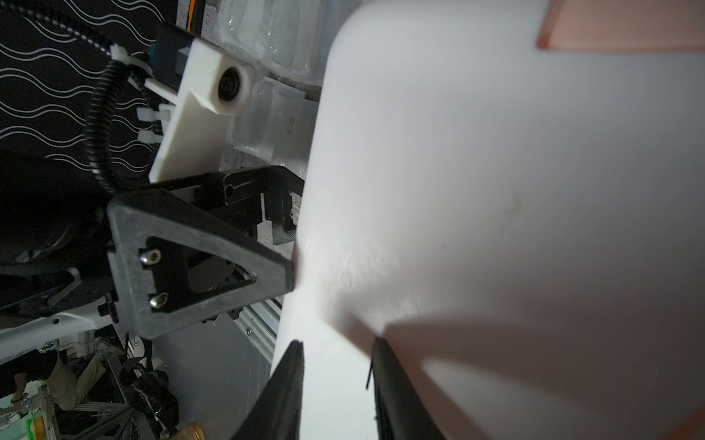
Input: Depth of the surface at [161, 100] from the viewer? Tell me briefly.
Output: 14.7 centimeters.
Input: Tell which is farther away: the surface at [302, 59] or the surface at [550, 319]. Tell me briefly.
Output: That would be the surface at [302, 59].
Input: Is distance camera to the surface at [508, 214] smaller than 3.2 centimeters?
Output: No.
Input: distance from camera to the surface at [188, 372]? Tell me briefly.
Output: Roughly 53.6 centimeters.
Input: What's the z-distance of the surface at [208, 310] from the camera? Tell me briefly.
Output: Its depth is about 11.9 centimeters.
